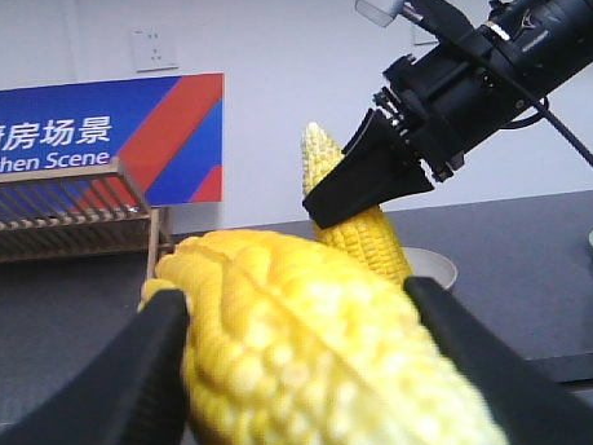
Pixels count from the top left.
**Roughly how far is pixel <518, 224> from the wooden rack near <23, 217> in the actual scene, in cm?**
Around 93.6 centimetres, point to point.

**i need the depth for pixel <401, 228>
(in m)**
About 1.296 metres from the camera.

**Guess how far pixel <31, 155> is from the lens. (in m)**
1.132 metres from the camera.

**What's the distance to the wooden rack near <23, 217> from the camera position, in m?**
Roughly 1.120 metres from the viewpoint.

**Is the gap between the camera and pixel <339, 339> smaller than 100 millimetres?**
yes

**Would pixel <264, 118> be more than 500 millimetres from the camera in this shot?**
yes

